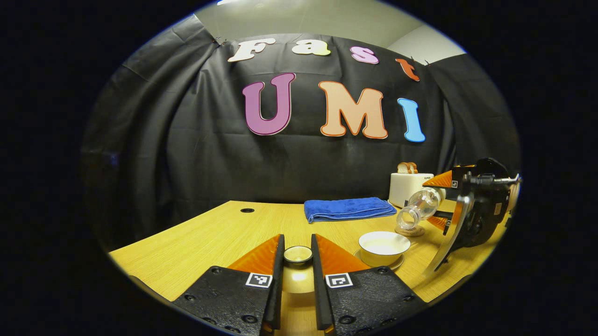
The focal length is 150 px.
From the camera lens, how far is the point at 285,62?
61.4 cm

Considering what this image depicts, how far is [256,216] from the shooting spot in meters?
0.47

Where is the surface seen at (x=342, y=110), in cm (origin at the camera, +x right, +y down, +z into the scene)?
(20.5, -30.8, 60.9)

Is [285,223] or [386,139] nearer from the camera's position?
[285,223]

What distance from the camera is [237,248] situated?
0.801 ft

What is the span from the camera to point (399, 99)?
1.949ft

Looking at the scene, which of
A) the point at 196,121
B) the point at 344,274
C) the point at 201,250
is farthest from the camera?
the point at 196,121

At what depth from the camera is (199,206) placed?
530 millimetres

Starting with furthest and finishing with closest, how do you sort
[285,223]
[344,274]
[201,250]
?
1. [285,223]
2. [201,250]
3. [344,274]

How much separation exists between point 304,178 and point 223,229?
1.368 ft

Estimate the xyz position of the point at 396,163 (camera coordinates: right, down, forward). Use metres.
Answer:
(0.484, -0.039, 0.619)

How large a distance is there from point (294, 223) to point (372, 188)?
16.82 inches

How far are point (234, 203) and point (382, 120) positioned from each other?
82.7 centimetres

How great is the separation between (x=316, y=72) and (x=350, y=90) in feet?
0.69

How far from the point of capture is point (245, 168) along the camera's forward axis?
0.64 metres

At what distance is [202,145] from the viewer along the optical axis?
21.49 inches

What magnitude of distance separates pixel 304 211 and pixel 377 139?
1.627 feet

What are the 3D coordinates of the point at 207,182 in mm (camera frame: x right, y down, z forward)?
(-397, 58, 570)

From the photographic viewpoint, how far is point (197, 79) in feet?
1.55

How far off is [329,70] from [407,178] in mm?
703

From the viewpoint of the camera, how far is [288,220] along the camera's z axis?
44.2 cm

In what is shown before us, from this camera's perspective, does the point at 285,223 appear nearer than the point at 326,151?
Yes
